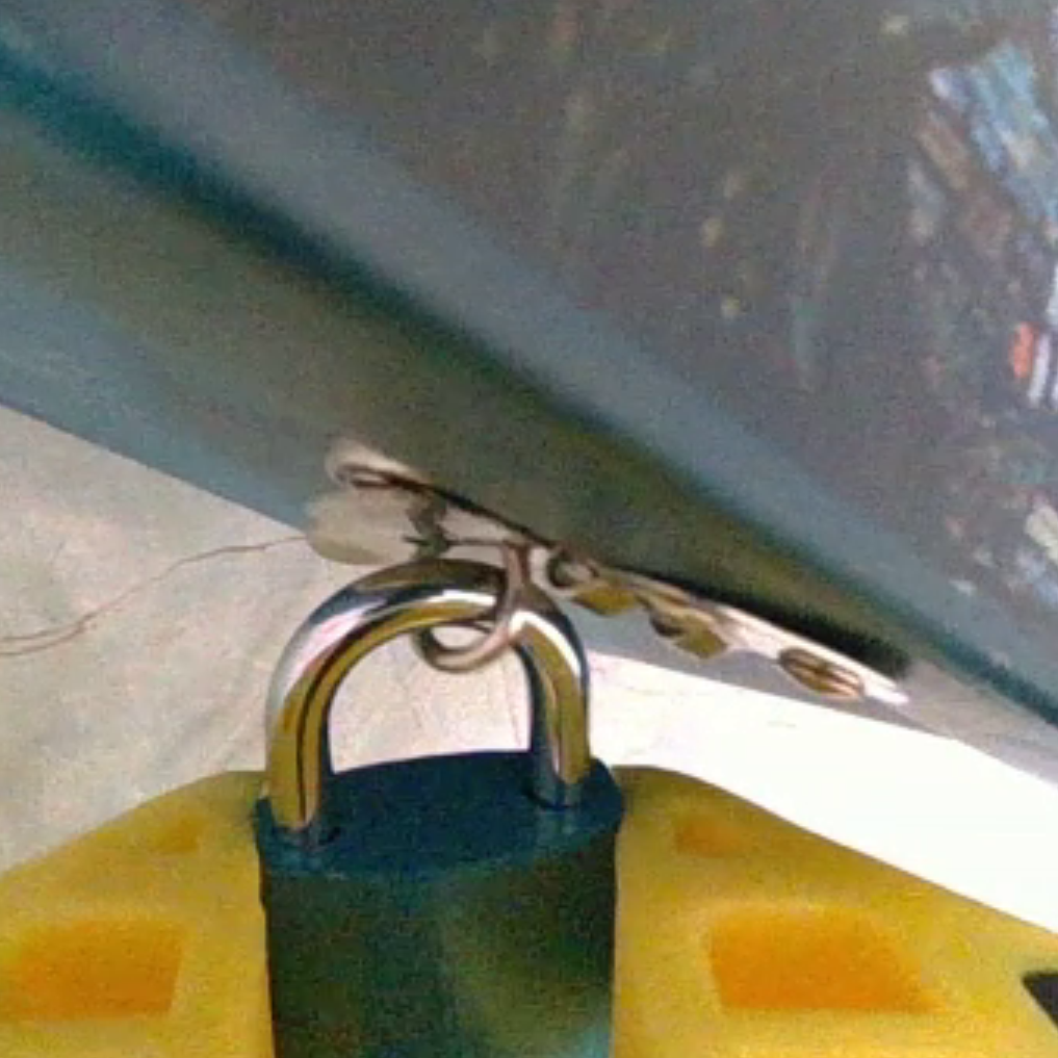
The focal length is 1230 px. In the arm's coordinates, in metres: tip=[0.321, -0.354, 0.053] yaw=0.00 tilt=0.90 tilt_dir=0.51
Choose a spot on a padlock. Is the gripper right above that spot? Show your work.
Padlock: pixel (441, 987)
Going straight down, the gripper lands at: (438, 851)
Offset right in the image: about -0.011 m
Offset up in the image: about -0.003 m
Image right, in the arm's axes = (cos(yaw), sin(yaw)) = (cos(0.00), sin(0.00)) = (1.000, 0.000)
Image up, in the arm's axes = (-sin(yaw), cos(yaw)) = (0.000, 1.000)
Move = offset right * image right + offset up * image up = -0.011 * (1.000, 0.000) + (-0.003) * (0.000, 1.000) = (-0.011, -0.003) m
Target = tip + move = (0.321, -0.354) + (-0.011, -0.003) = (0.310, -0.357) m
Length of the move = sqrt((-0.011)^2 + (-0.003)^2) = 0.011 m
Lined up (within 0.02 m)? 0.011 < 0.02, so yes
